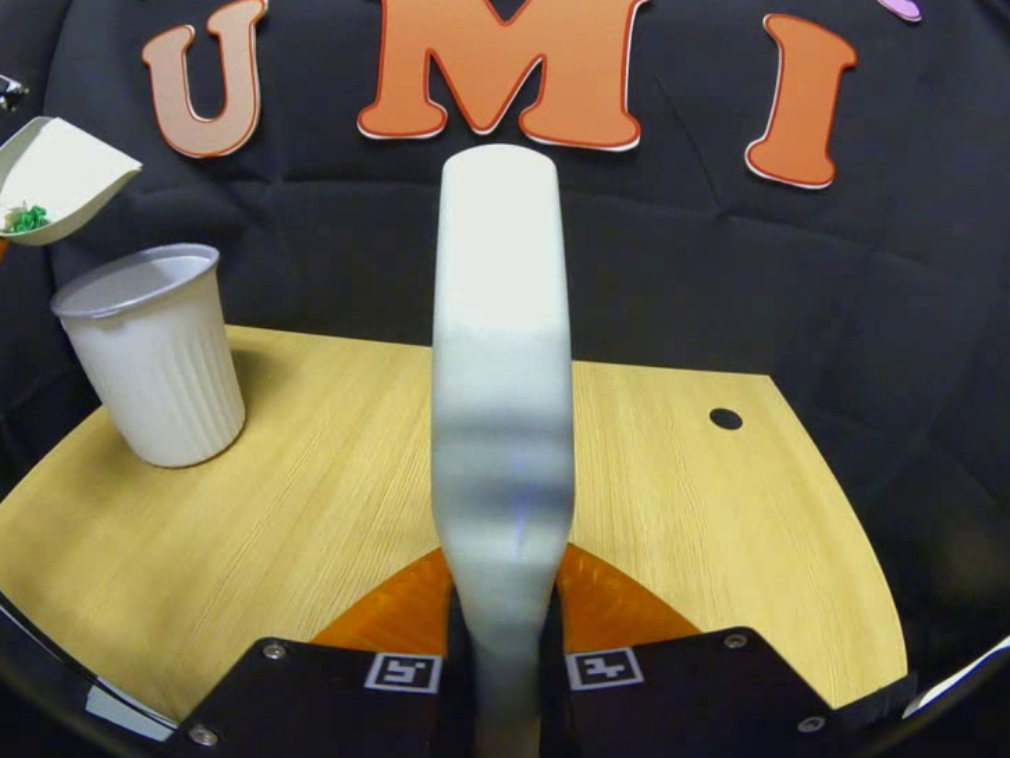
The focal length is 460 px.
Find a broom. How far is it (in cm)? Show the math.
Pixel: (500, 358)
Edges: (431, 487), (575, 487)
Span in the image = 575 − 431 = 144 px
Physical span ≈ 3.4 cm
Depth = focal length × physical span / span in the image = 460 × 3.4 / 144 = 10.9 cm
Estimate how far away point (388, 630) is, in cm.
8.9
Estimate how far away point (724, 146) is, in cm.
37.3
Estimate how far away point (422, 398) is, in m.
0.50
